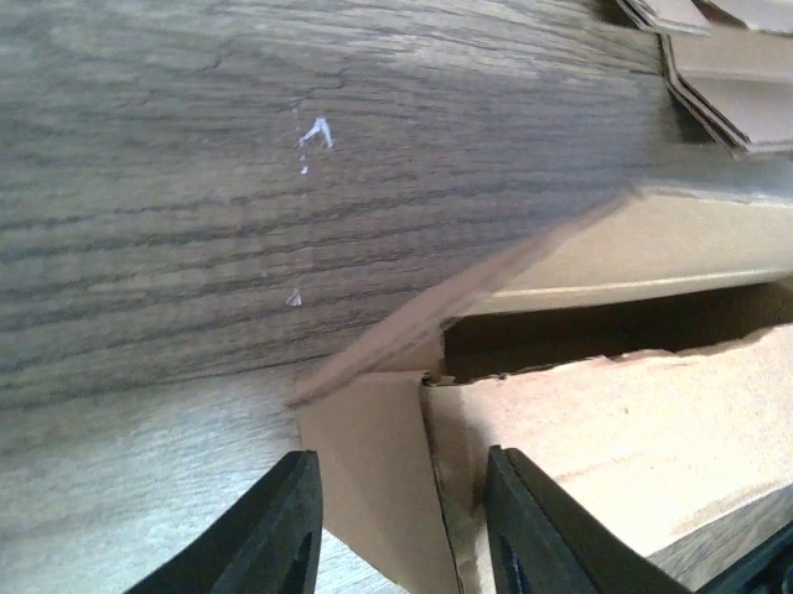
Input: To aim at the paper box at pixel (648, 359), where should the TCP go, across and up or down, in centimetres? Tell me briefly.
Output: 5.9 centimeters right and 1.0 centimeters up to line up with the paper box at pixel (648, 359).
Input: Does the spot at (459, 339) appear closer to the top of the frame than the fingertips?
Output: Yes.
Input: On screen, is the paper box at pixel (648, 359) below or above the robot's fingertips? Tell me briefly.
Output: In the picture, the paper box at pixel (648, 359) is above the robot's fingertips.
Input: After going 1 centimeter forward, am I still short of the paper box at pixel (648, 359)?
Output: yes
